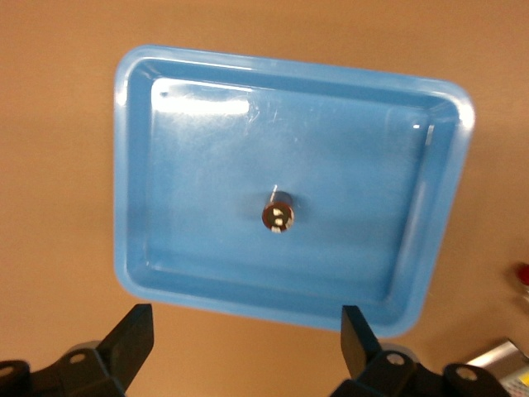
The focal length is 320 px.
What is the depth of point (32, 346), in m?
0.42
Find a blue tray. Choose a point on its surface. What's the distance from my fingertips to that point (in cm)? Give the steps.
Where the fingertips would meet: at (247, 323), depth ≈ 16.4 cm
Blue tray: at (219, 130), depth ≈ 33.3 cm
Forward = object depth - fingertip depth = 33.3 - 16.4 = 16.9 cm
Right of the fingertips ≈ -3.9 cm
Down from the fingertips ≈ -13.7 cm
Distance = sqrt(forward^2 + right^2 + down^2) = sqrt(16.9^2 + (-3.9)^2 + (-13.7)^2) = 22.1 cm
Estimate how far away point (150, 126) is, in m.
0.34
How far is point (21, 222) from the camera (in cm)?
37.9
